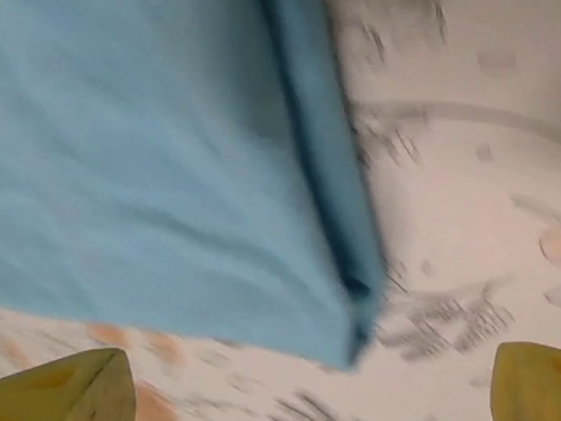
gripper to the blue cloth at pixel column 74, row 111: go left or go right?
It's left for the blue cloth.
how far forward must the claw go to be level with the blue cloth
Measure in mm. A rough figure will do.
The blue cloth: 86 mm.
